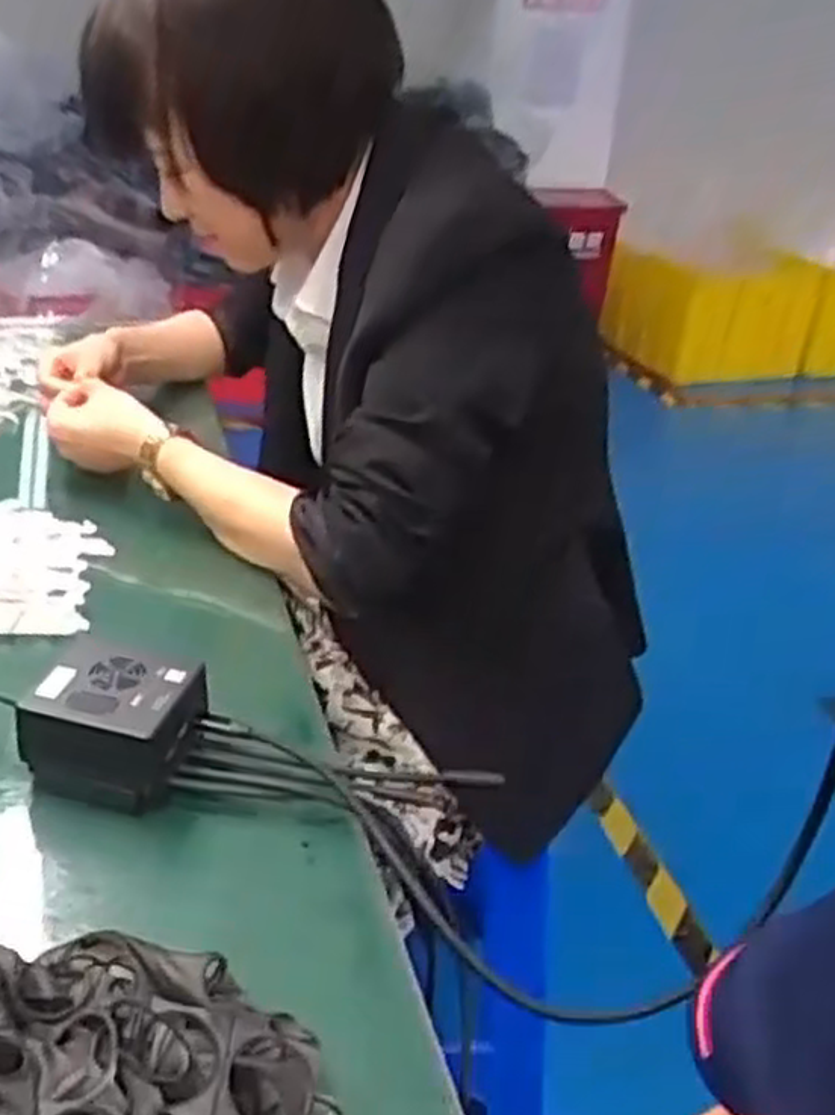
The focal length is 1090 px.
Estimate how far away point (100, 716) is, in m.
0.54
